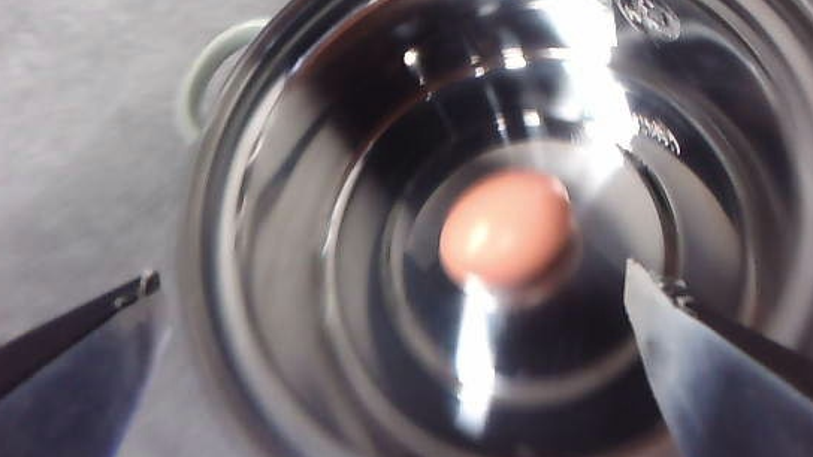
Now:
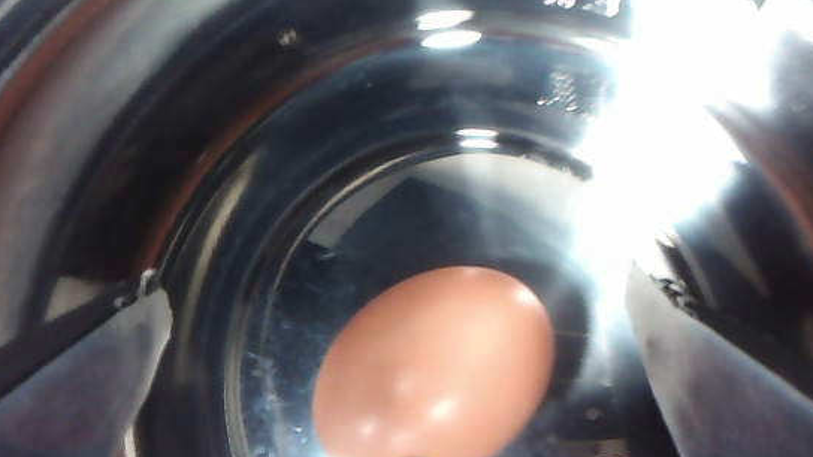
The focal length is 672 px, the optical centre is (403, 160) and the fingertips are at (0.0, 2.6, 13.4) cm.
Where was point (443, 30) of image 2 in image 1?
[517, 62]
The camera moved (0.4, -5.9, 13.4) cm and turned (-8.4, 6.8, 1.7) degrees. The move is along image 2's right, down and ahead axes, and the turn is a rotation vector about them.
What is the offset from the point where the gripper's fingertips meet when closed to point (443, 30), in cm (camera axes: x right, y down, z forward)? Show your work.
In image 1: (517, 62)
Lens distortion: small
Without the rotation = (517, 62) rotated by (8.4, -6.8, -1.7) degrees = (434, -42)
Disparity in y = -42 - 30 = -72 px
Pixels from centre = -42 - 160 = -202 px
Depth = (focal length * move down - pixels from centre * move ahead) / disparity = (672 * (-5.9) - (-202) * 13.4) / (-72) = (-3964.8 - (-2706.8)) / (-72) = -1258 / (-72) = 17.5 cm
Right of the camera = (x - centre x) * depth / focal length = (443 - 403) * 17.5 / 672 = 1.0 cm
Down from the camera = (y - centre y) * depth / focal length = (30 - 160) * 17.5 / 672 = -3.4 cm
From the fingertips = (right, down, depth) - fingertips = (1.0, -3.4, 17.5) - (0.0, 2.6, 13.4) = (1.0, -6.0, 4.1) cm
Between the fingers? no
